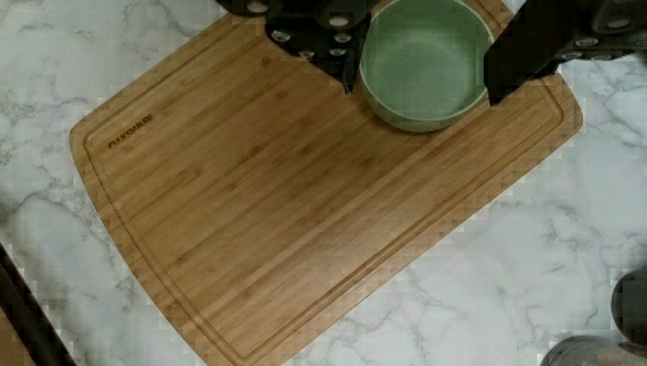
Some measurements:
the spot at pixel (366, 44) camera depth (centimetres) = 42.6
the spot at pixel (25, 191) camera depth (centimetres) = 45.4
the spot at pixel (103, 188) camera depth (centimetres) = 44.4
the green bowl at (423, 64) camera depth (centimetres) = 44.1
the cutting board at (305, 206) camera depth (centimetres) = 43.2
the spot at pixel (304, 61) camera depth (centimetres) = 45.9
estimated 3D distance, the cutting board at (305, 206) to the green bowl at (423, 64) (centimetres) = 17.2
